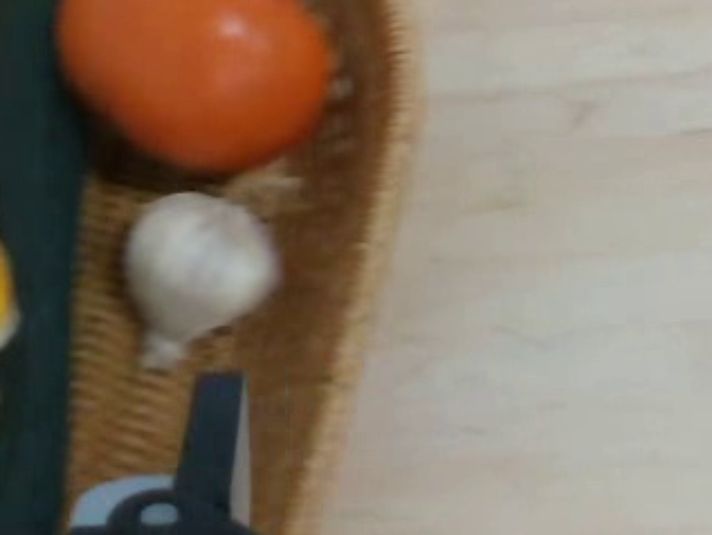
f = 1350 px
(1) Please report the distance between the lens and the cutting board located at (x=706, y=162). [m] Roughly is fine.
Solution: 0.50m.
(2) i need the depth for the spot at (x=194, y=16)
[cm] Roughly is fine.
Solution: 42cm.
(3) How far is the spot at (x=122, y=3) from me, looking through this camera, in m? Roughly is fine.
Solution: 0.42m.
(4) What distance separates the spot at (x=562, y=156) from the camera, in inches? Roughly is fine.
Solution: 20in.
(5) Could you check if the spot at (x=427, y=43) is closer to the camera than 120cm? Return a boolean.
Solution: True
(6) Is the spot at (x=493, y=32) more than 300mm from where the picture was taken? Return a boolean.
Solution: True
